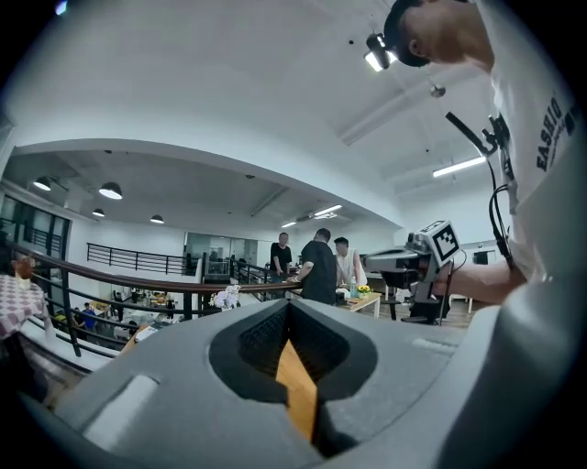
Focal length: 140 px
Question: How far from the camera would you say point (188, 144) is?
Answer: roughly 97.0 cm

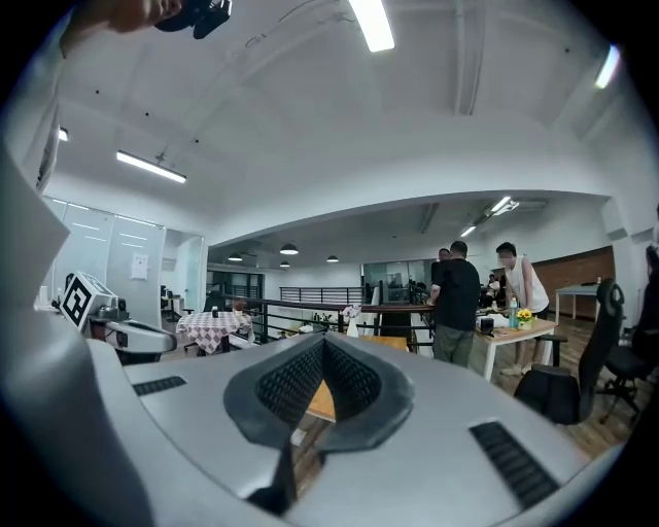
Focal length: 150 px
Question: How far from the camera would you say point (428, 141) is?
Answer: roughly 147.9 cm

